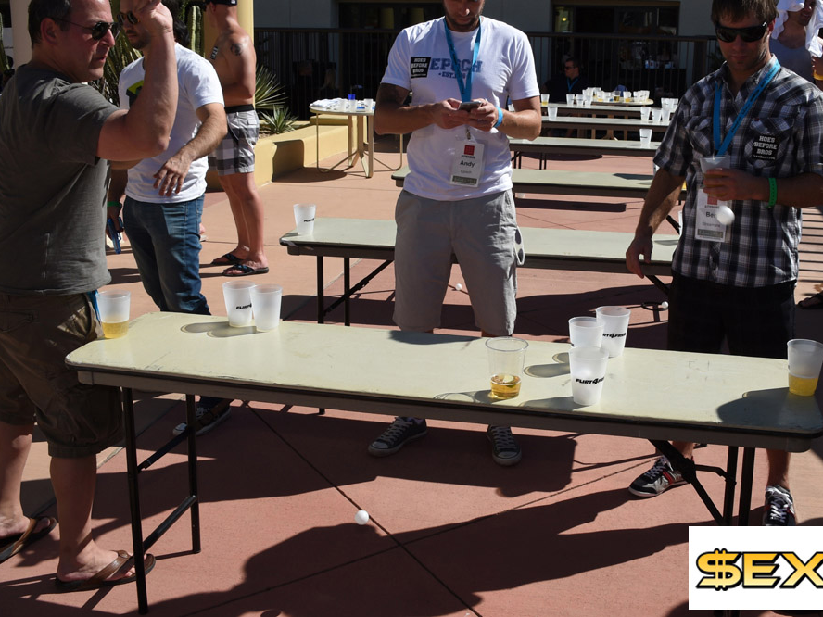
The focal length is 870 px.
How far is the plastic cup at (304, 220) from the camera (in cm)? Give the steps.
Edge pixels: (304, 203), (304, 236)
True size ~ 18.7 cm
Size in the image = 236 - 203 = 33 px
Distance from the camera = focal length * true size / size in the image = 870 * 18.7 / 33 = 493.0 cm
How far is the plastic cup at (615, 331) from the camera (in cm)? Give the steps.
Edge pixels: (612, 305), (612, 357)
True size ~ 17.2 cm
Size in the image = 357 - 305 = 52 px
Distance from the camera = focal length * true size / size in the image = 870 * 17.2 / 52 = 287.8 cm
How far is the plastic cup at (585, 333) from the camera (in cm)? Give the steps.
Edge pixels: (569, 332), (602, 332)
True size ~ 10.4 cm
Size in the image = 602 - 569 = 33 px
Distance from the camera = focal length * true size / size in the image = 870 * 10.4 / 33 = 274.2 cm
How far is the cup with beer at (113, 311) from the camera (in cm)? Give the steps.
Edge pixels: (112, 290), (112, 338)
True size ~ 16.0 cm
Size in the image = 338 - 290 = 48 px
Distance from the camera = focal length * true size / size in the image = 870 * 16.0 / 48 = 290.0 cm
